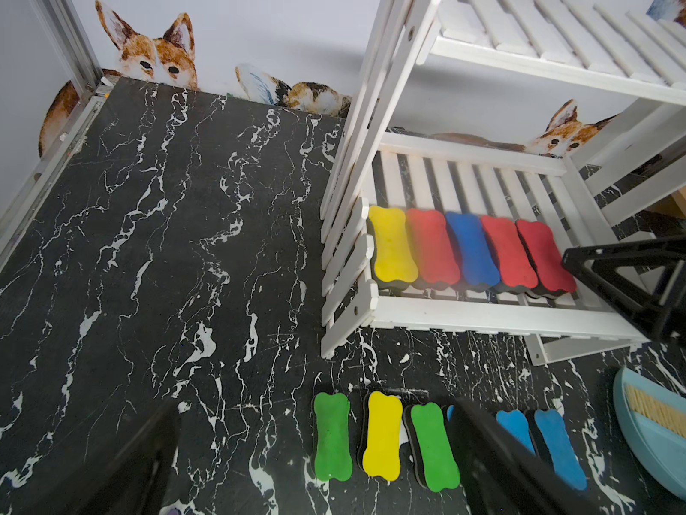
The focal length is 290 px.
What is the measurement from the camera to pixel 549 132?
2.058 ft

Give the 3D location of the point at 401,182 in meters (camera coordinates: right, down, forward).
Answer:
(0.060, -0.075, 0.313)

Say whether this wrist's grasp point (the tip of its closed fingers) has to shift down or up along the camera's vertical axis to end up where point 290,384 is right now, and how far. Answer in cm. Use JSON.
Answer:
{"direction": "down", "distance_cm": 8.4}

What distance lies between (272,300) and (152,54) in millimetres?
465

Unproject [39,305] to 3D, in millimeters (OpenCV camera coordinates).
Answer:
(-333, 50, 285)

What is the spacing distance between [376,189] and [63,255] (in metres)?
0.375

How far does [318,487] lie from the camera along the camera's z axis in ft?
0.935

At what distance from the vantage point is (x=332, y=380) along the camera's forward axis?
13.09 inches

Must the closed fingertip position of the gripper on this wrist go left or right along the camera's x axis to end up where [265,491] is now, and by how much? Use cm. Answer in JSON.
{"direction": "left", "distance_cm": 6.6}

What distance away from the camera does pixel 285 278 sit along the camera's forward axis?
0.374 metres

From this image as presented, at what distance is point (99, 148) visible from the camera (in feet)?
1.284

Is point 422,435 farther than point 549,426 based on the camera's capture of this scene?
No

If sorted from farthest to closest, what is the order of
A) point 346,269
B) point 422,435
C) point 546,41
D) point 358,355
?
1. point 358,355
2. point 422,435
3. point 346,269
4. point 546,41

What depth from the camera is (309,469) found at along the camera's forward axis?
290 millimetres

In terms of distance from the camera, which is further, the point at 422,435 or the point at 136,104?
the point at 136,104

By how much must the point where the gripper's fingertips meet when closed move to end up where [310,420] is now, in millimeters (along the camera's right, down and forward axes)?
(-27, 114, 213)

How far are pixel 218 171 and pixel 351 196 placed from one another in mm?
263

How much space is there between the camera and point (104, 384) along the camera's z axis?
0.271 metres

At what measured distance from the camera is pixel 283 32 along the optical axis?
1.491 feet

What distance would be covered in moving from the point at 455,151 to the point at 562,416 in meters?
0.332

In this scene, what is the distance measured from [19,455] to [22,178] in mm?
362

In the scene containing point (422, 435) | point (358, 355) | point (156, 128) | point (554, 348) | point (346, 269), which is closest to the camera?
point (346, 269)

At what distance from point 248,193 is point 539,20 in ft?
1.165

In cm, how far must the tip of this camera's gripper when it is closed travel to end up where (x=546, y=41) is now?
23.2

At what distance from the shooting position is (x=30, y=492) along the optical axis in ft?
0.736

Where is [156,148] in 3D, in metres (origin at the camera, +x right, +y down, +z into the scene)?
(-0.289, -0.157, 0.416)
